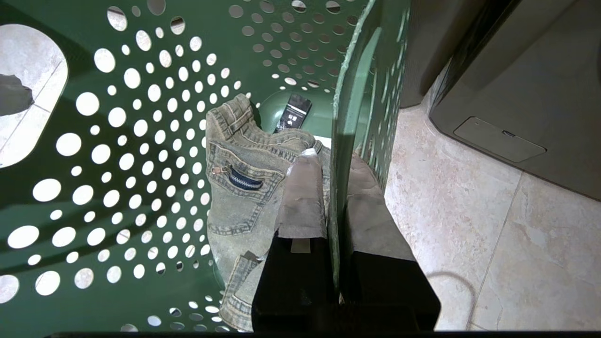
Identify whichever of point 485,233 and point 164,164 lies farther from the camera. point 485,233
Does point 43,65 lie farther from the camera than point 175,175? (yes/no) Yes.
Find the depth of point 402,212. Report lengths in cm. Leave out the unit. 76.5
